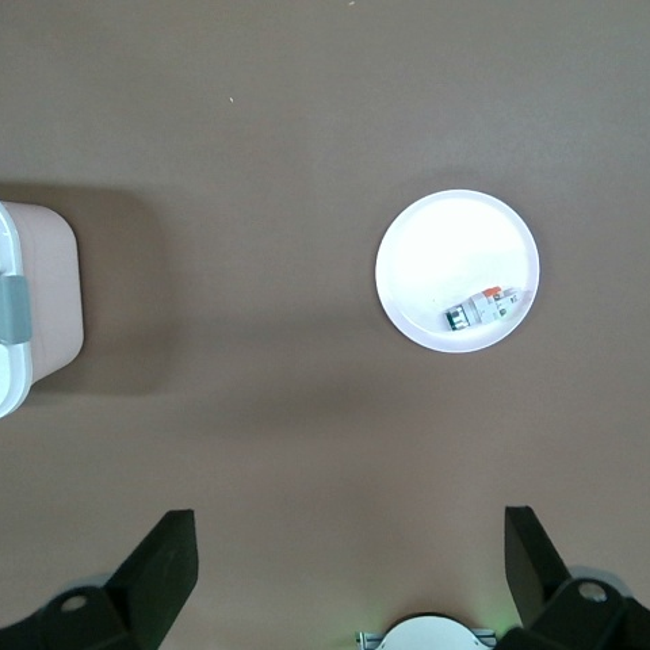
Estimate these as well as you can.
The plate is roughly one hundred eighty-six millimetres across.
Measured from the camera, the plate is six hundred three millimetres away.
